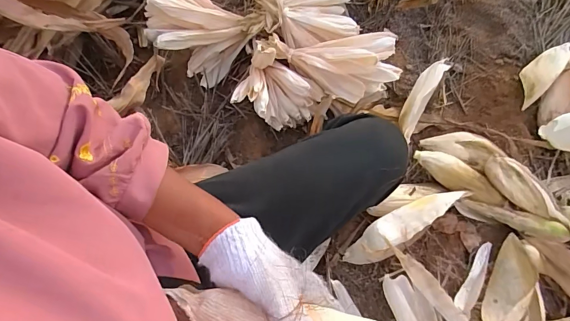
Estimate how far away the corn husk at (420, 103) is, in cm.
81.7
